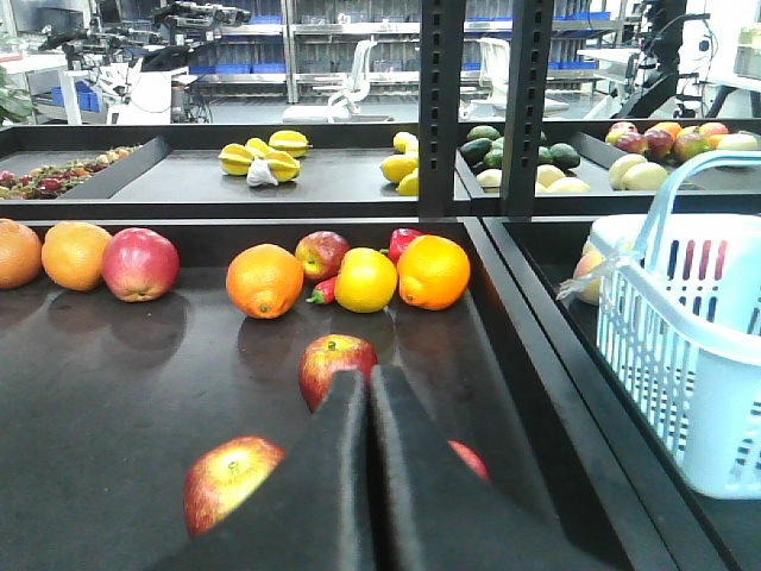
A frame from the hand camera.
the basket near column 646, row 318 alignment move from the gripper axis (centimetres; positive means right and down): (24, 16)
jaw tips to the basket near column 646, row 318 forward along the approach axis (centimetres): 34
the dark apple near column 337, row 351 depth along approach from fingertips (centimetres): 35
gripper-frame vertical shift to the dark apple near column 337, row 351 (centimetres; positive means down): 19
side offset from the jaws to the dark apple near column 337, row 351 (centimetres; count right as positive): -2
